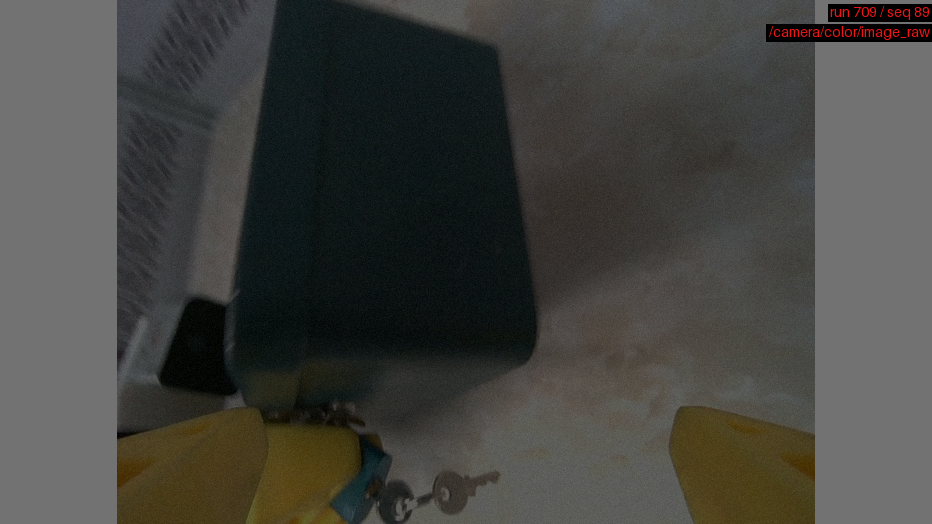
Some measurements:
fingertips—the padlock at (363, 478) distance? 2.8 in
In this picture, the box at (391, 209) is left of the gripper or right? left
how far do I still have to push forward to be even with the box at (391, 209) 1.5 in
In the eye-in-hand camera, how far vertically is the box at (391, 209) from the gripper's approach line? 1.5 in up
